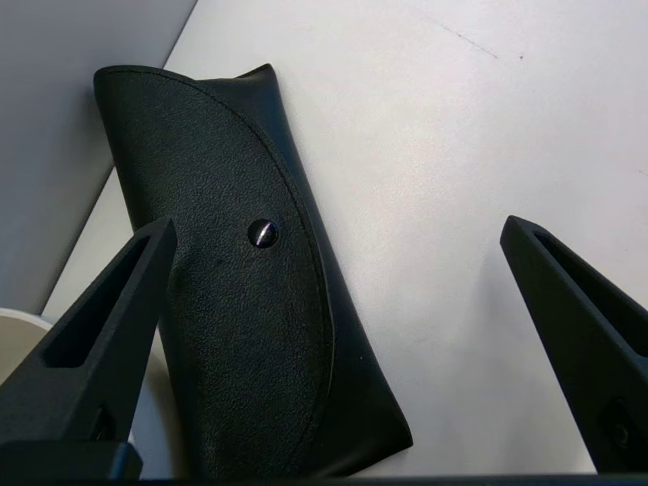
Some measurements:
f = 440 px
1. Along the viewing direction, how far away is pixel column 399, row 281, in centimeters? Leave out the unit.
17
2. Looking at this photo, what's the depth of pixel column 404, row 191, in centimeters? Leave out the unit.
18
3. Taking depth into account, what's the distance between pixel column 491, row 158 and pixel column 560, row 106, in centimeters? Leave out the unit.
3
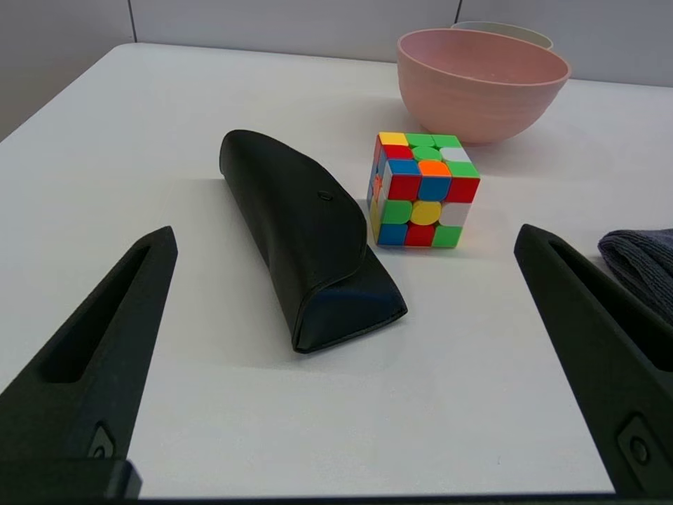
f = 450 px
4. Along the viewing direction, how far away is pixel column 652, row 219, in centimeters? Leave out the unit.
35
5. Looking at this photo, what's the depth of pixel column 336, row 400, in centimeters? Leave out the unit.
21
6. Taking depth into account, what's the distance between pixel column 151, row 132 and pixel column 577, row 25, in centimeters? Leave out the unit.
51
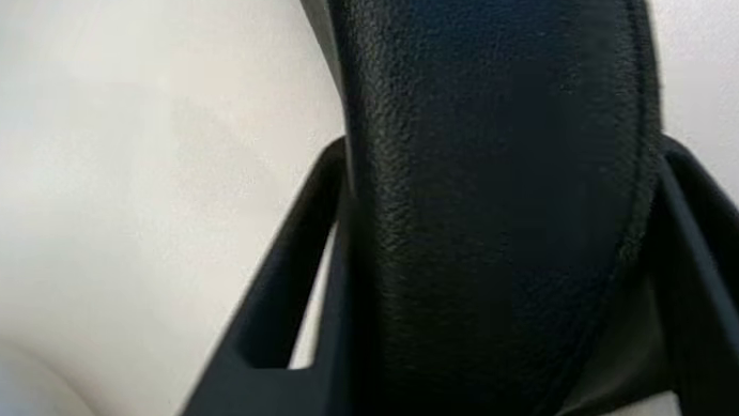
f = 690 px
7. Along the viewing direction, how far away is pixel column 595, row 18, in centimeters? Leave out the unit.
9
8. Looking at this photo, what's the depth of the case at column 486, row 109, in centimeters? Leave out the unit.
9
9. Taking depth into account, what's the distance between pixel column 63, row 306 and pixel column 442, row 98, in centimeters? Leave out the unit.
11
